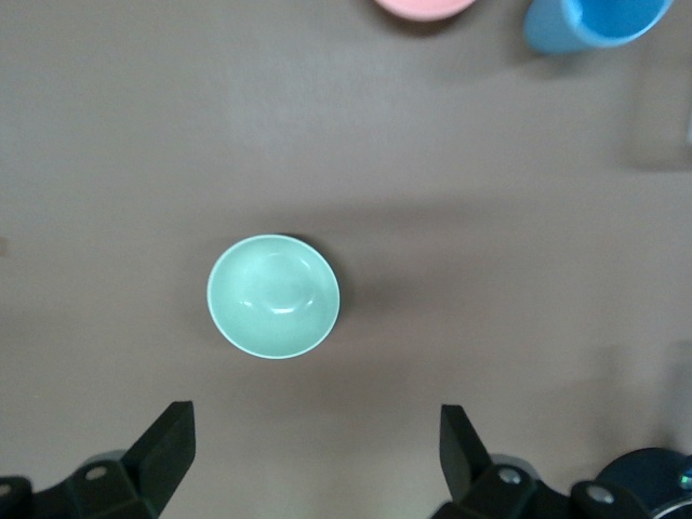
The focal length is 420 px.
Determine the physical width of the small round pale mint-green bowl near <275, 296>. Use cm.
roughly 13.9 centimeters
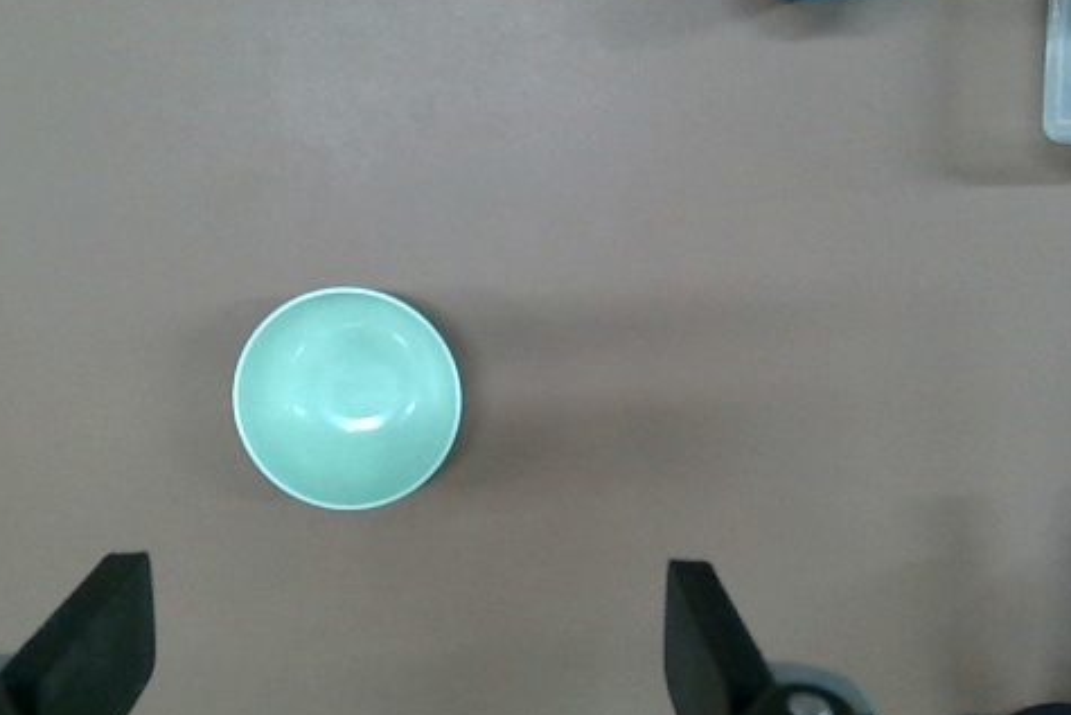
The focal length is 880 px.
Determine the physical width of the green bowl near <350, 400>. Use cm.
roughly 13.9 centimeters
